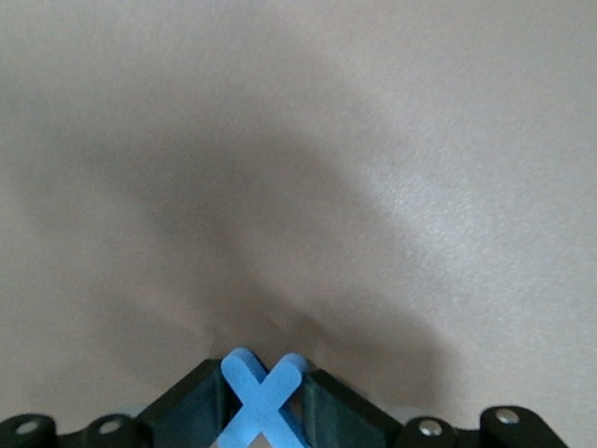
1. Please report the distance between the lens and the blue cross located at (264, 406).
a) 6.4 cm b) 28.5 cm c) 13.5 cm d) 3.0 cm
c)
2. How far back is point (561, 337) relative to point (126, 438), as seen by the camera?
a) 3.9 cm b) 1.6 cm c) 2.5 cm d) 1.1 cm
a)
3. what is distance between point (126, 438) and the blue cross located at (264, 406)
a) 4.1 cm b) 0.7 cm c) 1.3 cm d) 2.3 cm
a)
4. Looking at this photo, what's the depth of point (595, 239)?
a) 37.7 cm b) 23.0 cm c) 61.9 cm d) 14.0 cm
d)
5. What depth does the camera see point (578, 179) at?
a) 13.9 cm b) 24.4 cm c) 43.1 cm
a)
